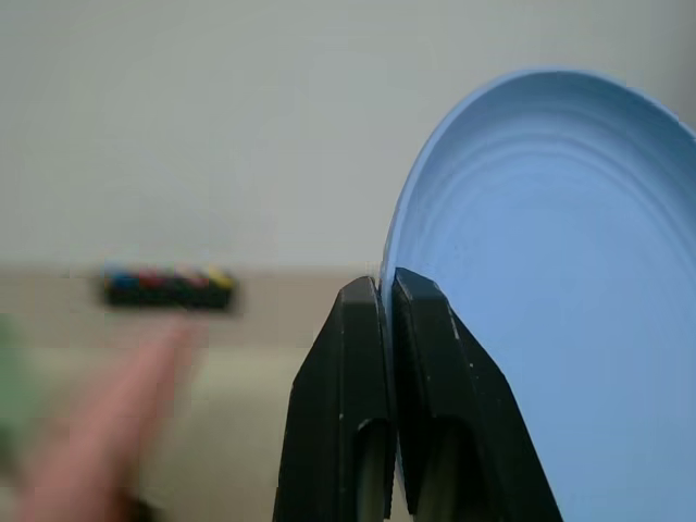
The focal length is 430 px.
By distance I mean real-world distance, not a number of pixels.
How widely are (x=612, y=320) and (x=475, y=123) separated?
0.083 meters

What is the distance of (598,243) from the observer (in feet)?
0.501

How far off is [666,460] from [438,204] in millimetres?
112

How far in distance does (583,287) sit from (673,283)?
4.8 cm

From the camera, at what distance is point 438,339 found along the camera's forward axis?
7.1 centimetres

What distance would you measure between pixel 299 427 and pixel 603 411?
119 mm

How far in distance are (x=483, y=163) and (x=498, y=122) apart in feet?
0.047

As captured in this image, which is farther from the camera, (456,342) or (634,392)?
(634,392)

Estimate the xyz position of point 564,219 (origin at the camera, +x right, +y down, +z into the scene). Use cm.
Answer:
(7.7, -1.5, 14.9)

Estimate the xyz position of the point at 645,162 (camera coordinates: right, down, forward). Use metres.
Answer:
(0.117, -0.038, 0.165)

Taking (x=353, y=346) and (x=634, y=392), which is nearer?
(x=353, y=346)

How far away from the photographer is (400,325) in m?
0.079

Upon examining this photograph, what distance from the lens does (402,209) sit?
10.9 cm

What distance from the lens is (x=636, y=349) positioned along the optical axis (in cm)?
14.7

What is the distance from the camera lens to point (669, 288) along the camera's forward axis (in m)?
0.161

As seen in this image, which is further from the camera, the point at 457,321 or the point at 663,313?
the point at 663,313

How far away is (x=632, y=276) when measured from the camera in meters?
0.155

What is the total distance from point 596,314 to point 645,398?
32 millimetres

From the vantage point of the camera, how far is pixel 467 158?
0.433ft

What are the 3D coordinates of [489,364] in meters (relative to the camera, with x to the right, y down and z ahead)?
(0.023, 0.016, 0.068)

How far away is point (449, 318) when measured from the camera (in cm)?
7.5
